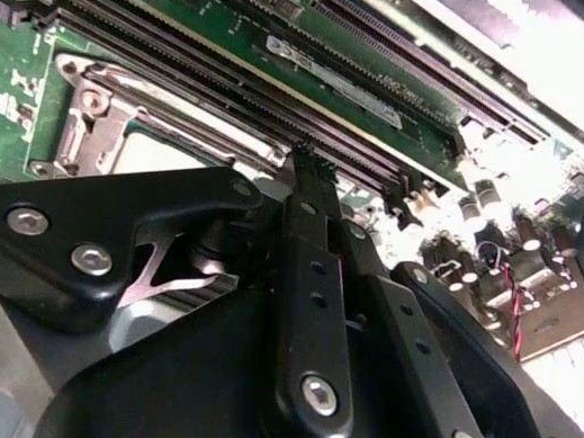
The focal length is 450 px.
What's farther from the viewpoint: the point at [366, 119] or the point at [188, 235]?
the point at [366, 119]
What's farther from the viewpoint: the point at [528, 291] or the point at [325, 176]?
the point at [528, 291]
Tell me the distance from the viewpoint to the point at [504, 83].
7.1 centimeters
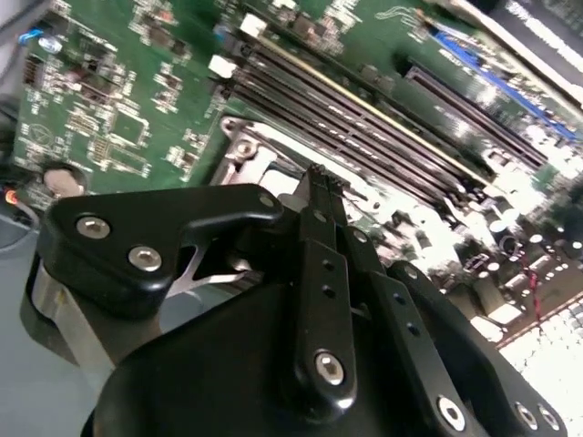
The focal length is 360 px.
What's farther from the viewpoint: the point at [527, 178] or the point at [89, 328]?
the point at [527, 178]
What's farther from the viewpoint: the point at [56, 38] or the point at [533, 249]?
the point at [533, 249]
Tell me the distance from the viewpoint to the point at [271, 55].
16.1 centimeters
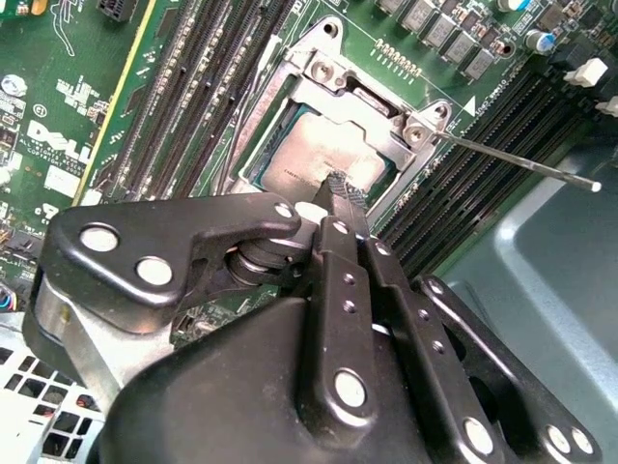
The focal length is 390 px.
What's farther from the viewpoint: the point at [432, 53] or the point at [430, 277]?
the point at [432, 53]
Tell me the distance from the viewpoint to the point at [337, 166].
16.2 centimeters
